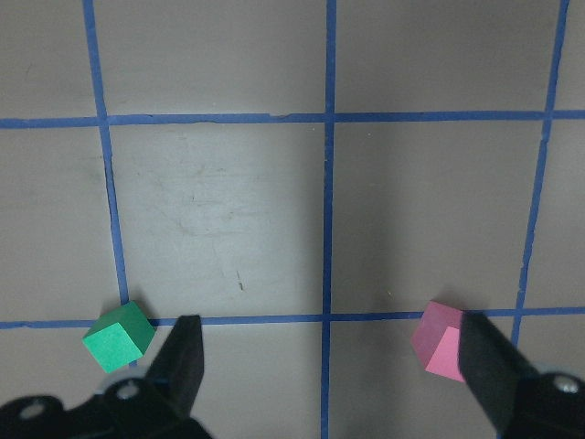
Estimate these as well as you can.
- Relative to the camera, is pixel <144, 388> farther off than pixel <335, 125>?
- Nope.
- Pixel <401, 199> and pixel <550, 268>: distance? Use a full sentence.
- Taking depth into account, pixel <401, 199> and pixel <550, 268> are 8.2 inches apart.
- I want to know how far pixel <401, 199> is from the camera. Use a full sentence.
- Seen from the camera, pixel <401, 199> lies at a depth of 19.1 inches.
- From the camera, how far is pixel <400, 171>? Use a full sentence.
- Pixel <400, 171> is at a depth of 18.7 inches.
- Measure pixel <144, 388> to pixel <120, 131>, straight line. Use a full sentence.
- Pixel <144, 388> and pixel <120, 131> sit about 15.9 inches from each other.
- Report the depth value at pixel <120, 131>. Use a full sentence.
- Along the camera's viewing axis, pixel <120, 131> is 17.8 inches out.
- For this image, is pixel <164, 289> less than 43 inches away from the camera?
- Yep.
